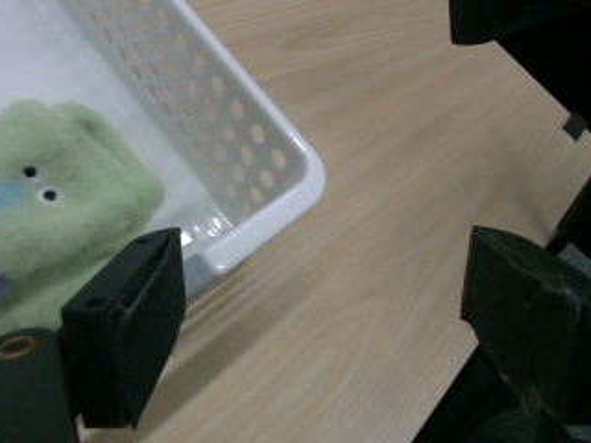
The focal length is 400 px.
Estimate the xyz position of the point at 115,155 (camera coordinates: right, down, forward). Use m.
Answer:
(-0.078, -0.028, 0.173)

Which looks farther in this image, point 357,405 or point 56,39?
point 56,39

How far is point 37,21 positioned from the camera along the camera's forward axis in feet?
0.80

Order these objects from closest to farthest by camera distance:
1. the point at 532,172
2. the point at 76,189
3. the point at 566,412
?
the point at 566,412 → the point at 76,189 → the point at 532,172

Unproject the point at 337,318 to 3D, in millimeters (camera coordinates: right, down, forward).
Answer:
(24, 55, 229)

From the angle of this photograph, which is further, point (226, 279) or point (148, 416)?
point (226, 279)

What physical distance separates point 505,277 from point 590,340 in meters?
0.02

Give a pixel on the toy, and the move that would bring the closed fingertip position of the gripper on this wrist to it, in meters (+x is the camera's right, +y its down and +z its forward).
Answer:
(23, 240), offset (-0.106, -0.001, 0.027)

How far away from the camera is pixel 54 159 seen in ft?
0.52

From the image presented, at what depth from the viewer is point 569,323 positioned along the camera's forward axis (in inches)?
2.47

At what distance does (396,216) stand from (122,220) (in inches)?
7.22

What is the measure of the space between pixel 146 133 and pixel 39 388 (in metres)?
0.21

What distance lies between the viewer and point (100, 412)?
0.208 ft

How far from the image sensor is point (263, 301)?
21.7cm

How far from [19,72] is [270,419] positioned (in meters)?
0.23

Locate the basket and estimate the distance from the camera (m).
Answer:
(272, 146), 0.175 m

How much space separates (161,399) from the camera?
17.8 cm

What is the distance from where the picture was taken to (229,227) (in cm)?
22.7

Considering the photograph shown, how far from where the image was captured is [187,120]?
0.704ft
